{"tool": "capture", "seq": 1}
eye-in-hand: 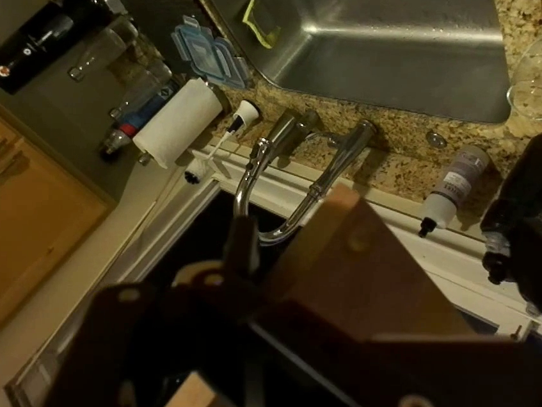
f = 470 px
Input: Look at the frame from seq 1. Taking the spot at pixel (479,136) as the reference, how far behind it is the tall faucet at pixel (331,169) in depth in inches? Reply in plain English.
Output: About 7.0 inches.
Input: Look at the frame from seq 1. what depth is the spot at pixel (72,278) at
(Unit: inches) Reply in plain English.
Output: Approximately 59.0 inches.
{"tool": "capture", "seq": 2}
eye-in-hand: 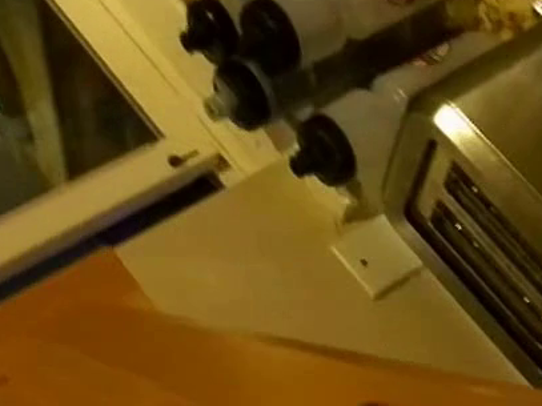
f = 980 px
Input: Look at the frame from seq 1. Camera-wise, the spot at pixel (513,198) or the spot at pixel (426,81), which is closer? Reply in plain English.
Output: That would be the spot at pixel (513,198).
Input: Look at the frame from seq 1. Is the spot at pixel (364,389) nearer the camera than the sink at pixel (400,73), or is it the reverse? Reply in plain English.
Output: That's the spot at pixel (364,389).
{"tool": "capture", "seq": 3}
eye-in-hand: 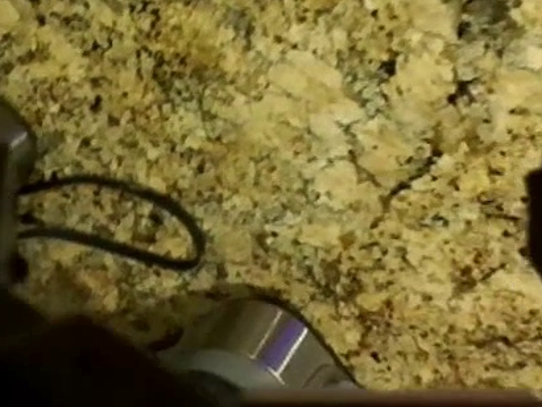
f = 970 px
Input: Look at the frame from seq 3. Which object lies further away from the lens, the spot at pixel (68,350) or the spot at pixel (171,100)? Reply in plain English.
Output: It's the spot at pixel (171,100).
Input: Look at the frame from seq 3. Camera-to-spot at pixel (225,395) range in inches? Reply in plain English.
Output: Approximately 27.6 inches.
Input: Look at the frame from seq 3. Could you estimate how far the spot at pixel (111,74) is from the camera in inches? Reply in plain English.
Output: Depth: 27.4 inches.
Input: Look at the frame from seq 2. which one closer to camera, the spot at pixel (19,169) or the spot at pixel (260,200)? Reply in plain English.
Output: The spot at pixel (260,200), it seems.
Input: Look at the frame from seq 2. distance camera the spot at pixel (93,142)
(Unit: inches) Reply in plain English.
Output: Roughly 43.4 inches from the viewpoint.
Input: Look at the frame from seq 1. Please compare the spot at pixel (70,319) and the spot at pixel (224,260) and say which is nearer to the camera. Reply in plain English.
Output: Closer: the spot at pixel (224,260)
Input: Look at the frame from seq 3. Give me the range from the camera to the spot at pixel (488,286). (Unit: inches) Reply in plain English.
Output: Roughly 27.3 inches.
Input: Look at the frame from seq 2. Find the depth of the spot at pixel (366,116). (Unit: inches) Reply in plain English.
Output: About 33.8 inches from the camera.
